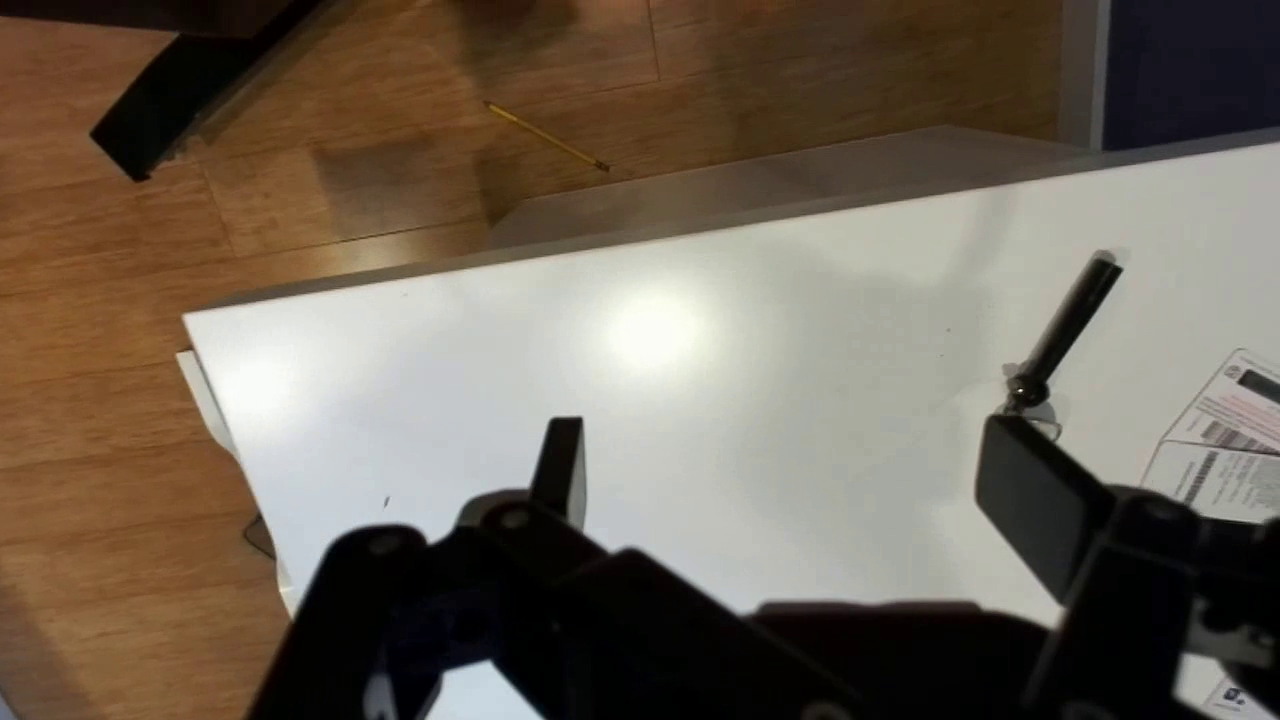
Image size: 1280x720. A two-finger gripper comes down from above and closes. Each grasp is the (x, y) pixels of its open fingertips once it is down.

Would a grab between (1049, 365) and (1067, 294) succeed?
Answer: No

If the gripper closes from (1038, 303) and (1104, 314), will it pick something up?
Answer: Yes

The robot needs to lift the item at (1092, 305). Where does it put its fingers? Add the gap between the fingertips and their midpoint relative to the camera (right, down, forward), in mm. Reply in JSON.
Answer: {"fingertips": [[1023, 319], [1091, 342]], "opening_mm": 33, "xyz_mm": [180, -16, 321]}

